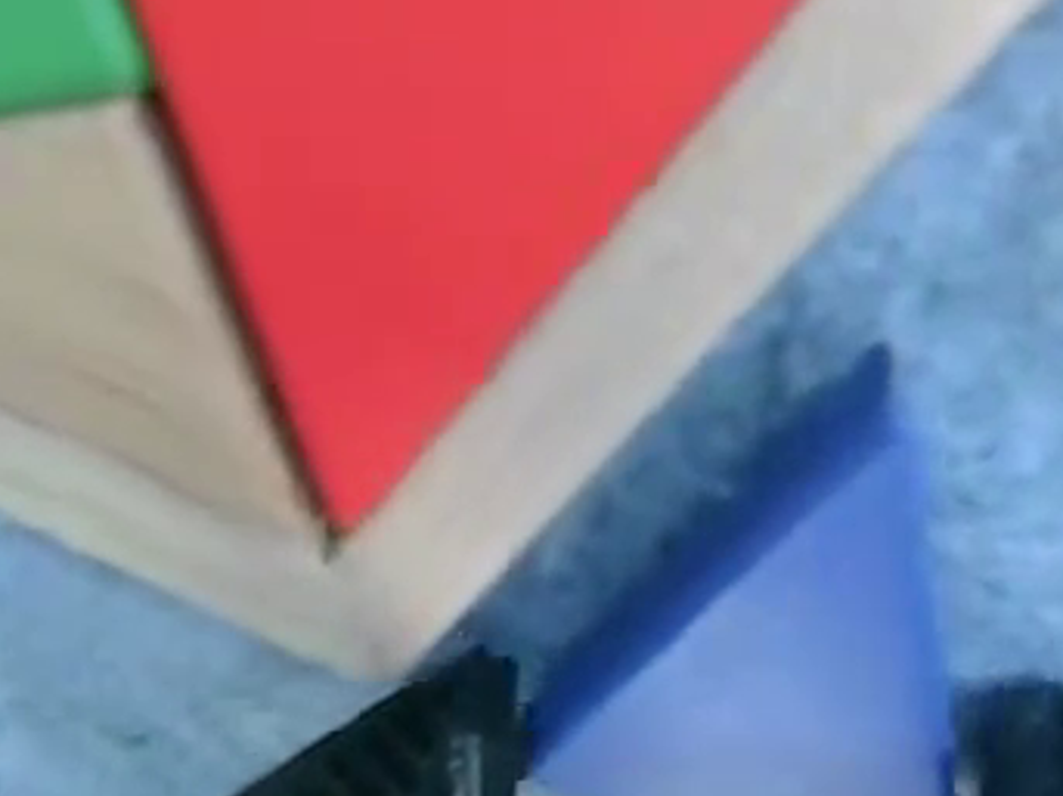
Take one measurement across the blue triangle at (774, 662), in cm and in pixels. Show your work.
Actual size ≈ 3.1 cm
Edge pixels: (543, 682), (944, 649)
Size in the image = √((944 − 543)² + (682 − 649)²) = 402 px
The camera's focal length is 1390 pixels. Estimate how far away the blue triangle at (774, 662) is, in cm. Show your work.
Depth = focal length × actual size ÷ size in the image = 1390 × 3.1 ÷ 402 = 10.7 cm
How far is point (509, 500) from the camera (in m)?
0.089
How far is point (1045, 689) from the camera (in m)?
0.107
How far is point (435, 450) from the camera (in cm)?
8.6
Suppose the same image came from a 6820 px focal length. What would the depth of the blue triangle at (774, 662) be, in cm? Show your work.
Depth = focal length × actual size ÷ size in the image = 6820 × 3.1 ÷ 402 = 52.6 cm
